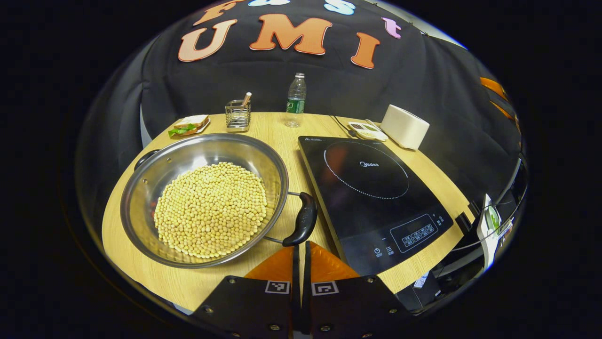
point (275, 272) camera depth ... 8.2 cm
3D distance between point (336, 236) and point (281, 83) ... 76.4 cm
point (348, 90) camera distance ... 68.7 cm
